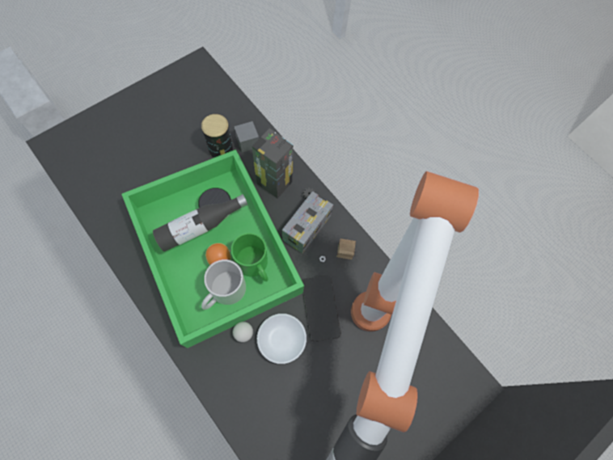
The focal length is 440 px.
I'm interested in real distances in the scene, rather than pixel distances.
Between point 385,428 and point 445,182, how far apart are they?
0.399 metres

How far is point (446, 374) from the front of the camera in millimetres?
1030

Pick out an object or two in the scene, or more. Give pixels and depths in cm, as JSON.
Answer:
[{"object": "mug", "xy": [224, 284], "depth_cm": 107.8}, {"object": "bottle", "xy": [195, 223], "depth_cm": 104.7}, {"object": "can", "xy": [217, 135], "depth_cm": 110.1}]

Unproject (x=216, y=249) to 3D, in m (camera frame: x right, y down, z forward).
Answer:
(-0.215, 0.046, 1.050)

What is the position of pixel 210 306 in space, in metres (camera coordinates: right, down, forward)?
(-0.226, 0.181, 1.034)

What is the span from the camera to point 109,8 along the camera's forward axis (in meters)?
2.446

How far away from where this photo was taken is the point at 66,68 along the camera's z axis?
2.288 meters

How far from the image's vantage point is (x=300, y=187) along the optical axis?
1191 millimetres

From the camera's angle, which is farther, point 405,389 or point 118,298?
point 118,298

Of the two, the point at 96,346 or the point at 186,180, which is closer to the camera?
the point at 186,180

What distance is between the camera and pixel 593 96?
2.386 m

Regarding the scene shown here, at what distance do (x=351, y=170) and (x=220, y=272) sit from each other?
1221mm

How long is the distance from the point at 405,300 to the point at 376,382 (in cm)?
14.3

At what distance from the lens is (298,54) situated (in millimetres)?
2393

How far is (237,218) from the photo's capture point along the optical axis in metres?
1.147

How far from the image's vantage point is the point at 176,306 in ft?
3.466

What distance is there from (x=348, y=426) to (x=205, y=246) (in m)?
0.581

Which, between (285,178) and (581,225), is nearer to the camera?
(285,178)
